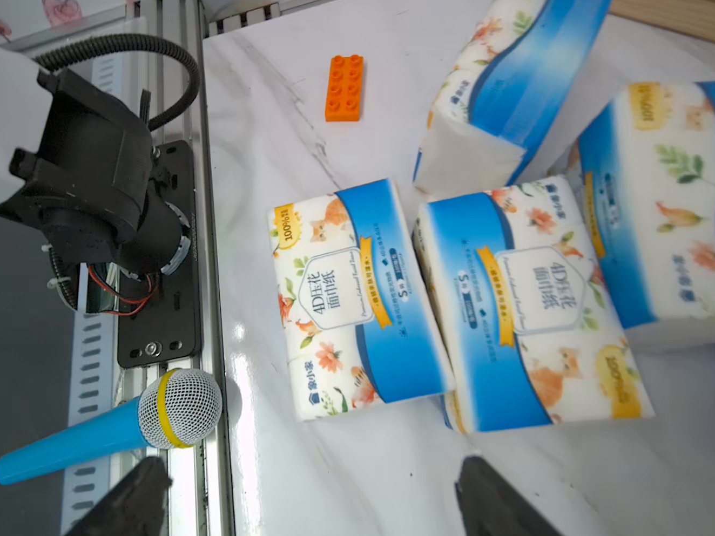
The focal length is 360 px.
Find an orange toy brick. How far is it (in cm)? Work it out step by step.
Pixel: (344, 89)
Opposite edges: (342, 122), (348, 56)
Size in pixels = sqrt((348 - 342)^2 + (122 - 56)^2) = 66 px
True size: about 6.6 cm
Depth = focal length * true size / size in pixels = 360 * 6.6 / 66 = 36.0 cm
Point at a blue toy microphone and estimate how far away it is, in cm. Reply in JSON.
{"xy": [118, 429], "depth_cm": 25.3}
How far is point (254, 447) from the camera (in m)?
0.267
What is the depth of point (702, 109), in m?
0.195
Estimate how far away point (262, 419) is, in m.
0.272
